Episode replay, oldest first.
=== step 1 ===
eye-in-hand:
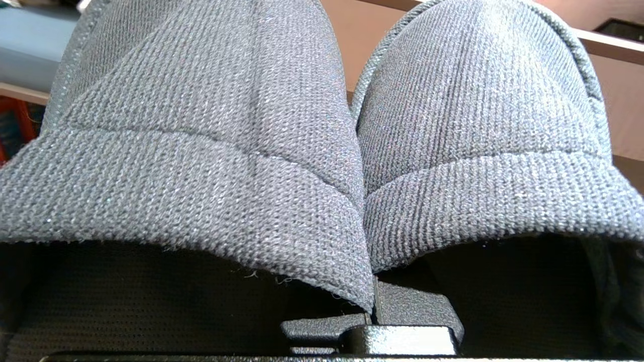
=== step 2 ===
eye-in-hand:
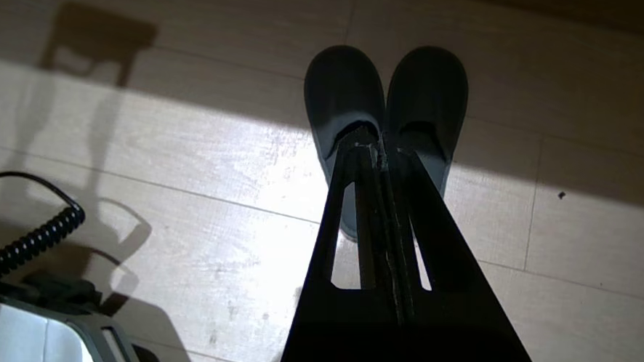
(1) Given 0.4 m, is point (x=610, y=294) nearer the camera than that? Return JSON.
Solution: {"value": false}
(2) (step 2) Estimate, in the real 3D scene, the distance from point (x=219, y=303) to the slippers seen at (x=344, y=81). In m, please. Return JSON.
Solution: {"value_m": 0.334}
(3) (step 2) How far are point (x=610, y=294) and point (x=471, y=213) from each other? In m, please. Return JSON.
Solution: {"value_m": 0.211}
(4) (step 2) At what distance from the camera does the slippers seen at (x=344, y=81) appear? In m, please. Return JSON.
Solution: {"value_m": 0.628}
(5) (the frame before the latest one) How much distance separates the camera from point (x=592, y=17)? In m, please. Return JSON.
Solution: {"value_m": 0.904}
